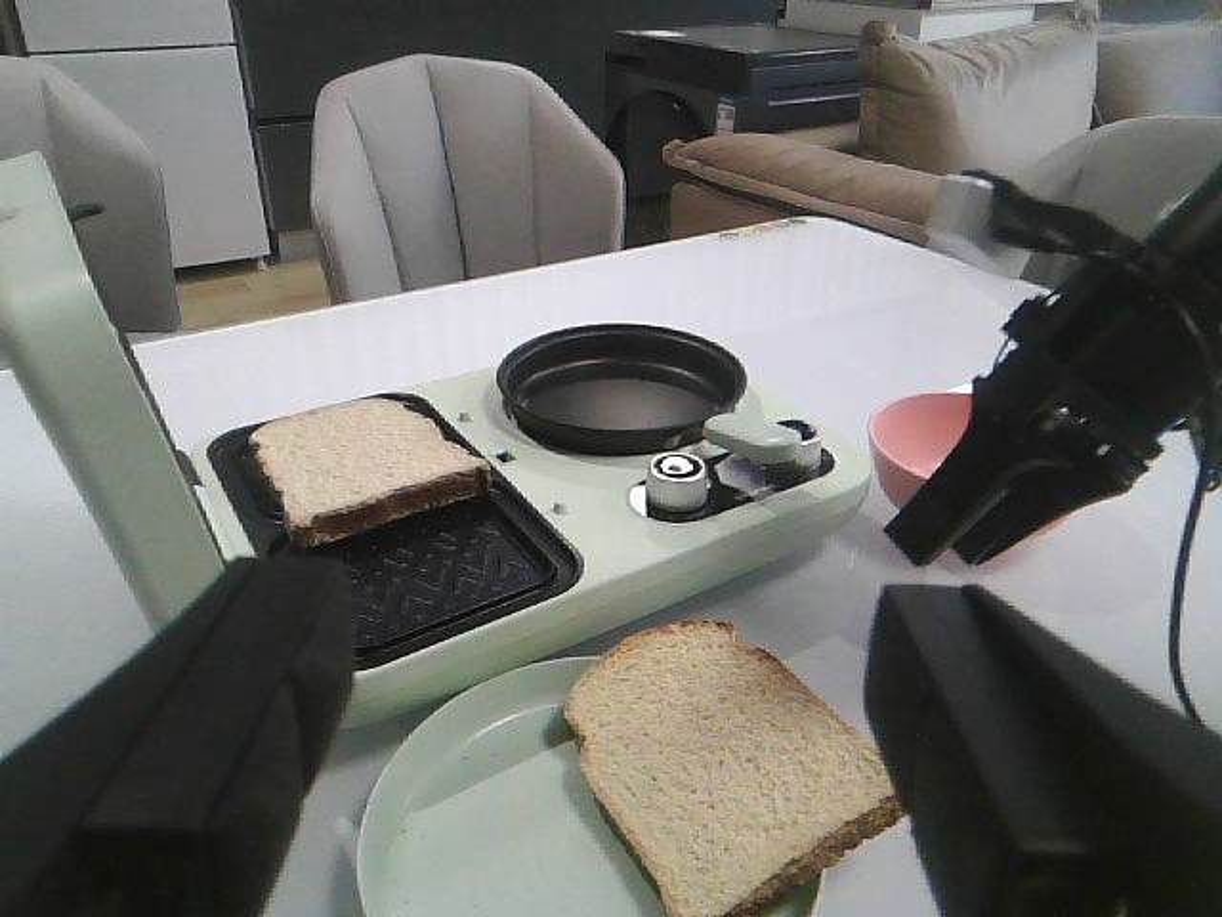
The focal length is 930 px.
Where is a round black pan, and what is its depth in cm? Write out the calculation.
Location: (623, 383)
Edge pixels: (497, 389), (745, 389)
Apparent size = 745 − 497 = 248 px
Real size ≈ 16.1 cm
Distance = focal length × real size ÷ apparent size = 930 × 16.1 ÷ 248 = 60.4 cm
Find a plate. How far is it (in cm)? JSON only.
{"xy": [459, 820], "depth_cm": 39.7}
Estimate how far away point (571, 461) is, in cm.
54.9
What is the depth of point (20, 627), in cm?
50.9
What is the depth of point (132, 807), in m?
0.068
